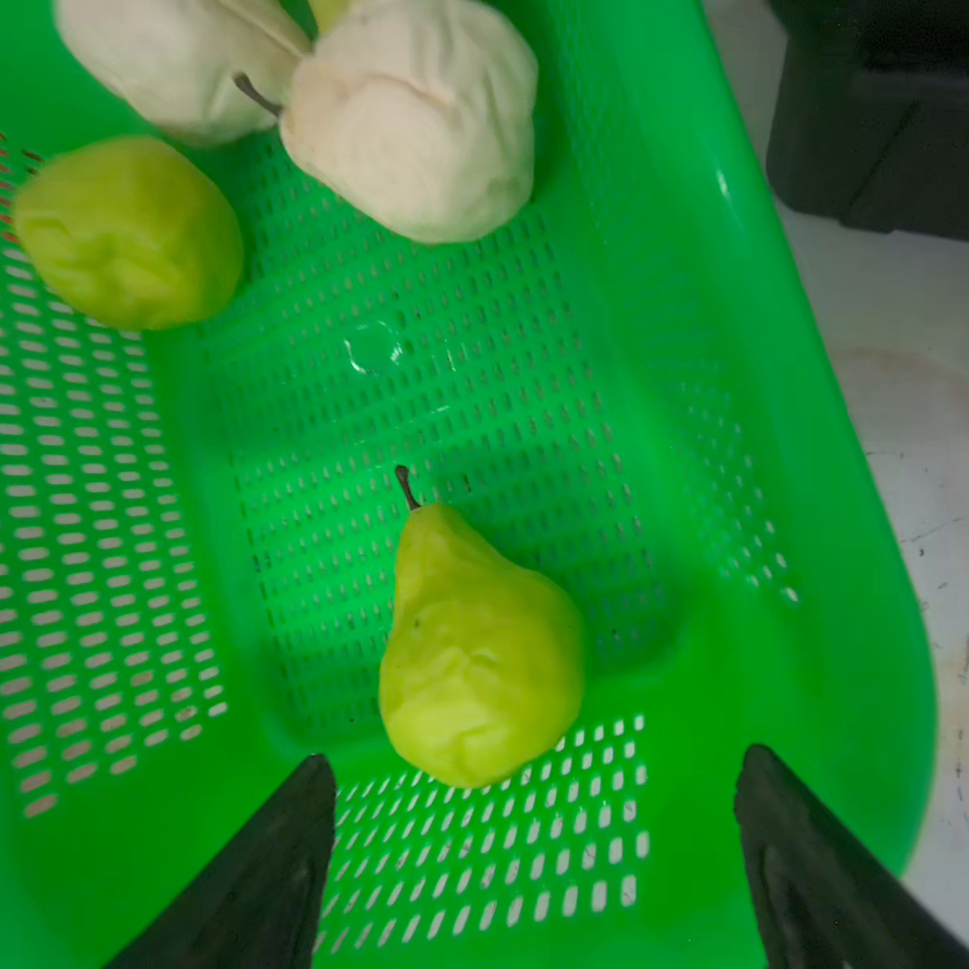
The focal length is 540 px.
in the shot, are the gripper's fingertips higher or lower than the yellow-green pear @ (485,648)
lower
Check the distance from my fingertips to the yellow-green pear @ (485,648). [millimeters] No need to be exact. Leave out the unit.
60
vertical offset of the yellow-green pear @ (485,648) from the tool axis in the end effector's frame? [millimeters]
down by 22
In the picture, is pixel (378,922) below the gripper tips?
yes
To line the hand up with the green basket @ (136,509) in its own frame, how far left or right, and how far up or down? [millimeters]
left by 162 / down by 23
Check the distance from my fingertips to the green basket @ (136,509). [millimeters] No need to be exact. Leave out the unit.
207
